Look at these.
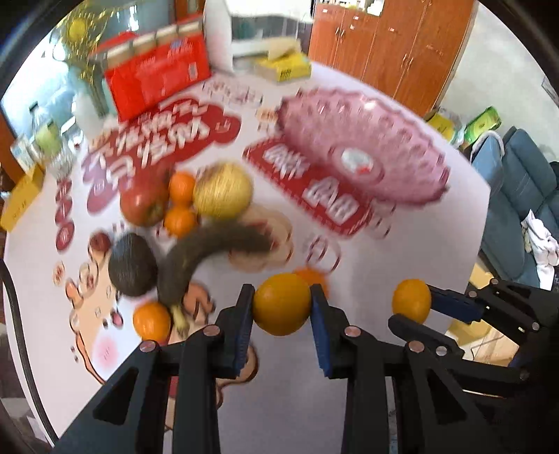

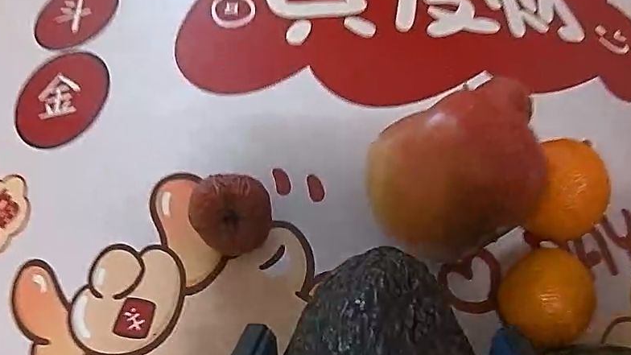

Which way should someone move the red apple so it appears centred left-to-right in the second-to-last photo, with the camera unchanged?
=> right
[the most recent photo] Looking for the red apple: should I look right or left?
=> right
